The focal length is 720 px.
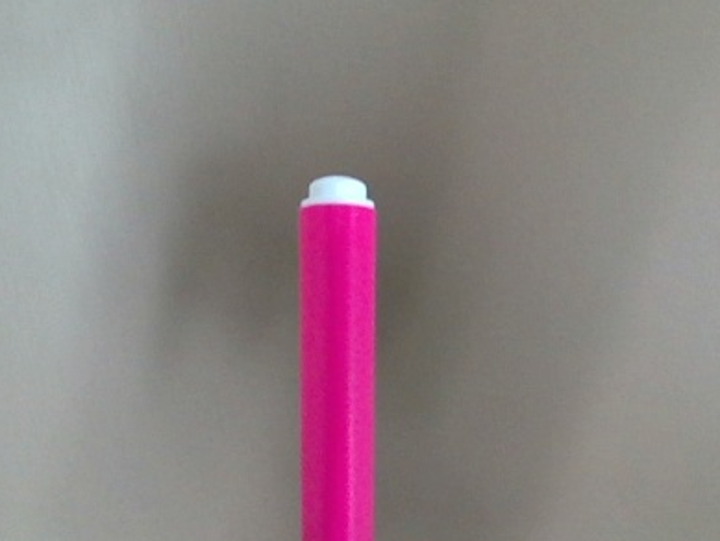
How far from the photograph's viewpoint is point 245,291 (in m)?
0.284

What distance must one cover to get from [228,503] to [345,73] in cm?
18.1

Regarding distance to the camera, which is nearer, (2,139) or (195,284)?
(2,139)

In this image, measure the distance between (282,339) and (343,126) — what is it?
0.087m

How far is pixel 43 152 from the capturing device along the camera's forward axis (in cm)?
25.8

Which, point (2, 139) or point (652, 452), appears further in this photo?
point (652, 452)

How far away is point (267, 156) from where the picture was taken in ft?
0.907

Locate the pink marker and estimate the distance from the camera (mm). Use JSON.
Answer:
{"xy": [337, 401], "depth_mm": 147}

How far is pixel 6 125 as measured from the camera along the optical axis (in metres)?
0.254

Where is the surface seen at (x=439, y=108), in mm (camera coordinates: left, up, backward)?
(-31, 62, -285)

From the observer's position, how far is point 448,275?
301 millimetres

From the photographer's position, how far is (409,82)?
0.283m

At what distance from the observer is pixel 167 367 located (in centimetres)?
28.3

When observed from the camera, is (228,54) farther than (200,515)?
No

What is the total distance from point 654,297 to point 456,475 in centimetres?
11.8

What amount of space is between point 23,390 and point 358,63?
177mm

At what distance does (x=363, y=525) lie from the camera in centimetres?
14.8

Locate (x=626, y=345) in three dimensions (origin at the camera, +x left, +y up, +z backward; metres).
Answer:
(-0.119, -0.034, -0.315)
